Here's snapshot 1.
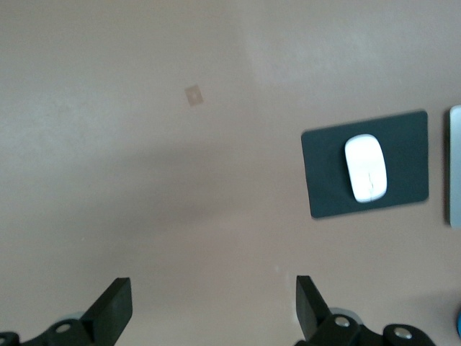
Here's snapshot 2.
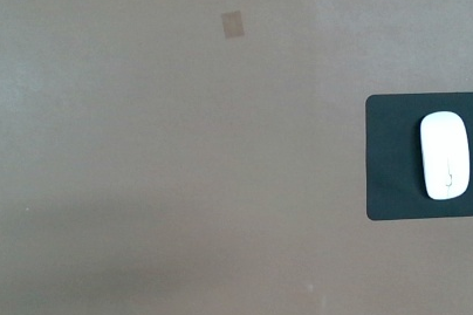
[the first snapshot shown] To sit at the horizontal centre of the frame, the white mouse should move left.
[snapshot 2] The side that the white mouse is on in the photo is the right.
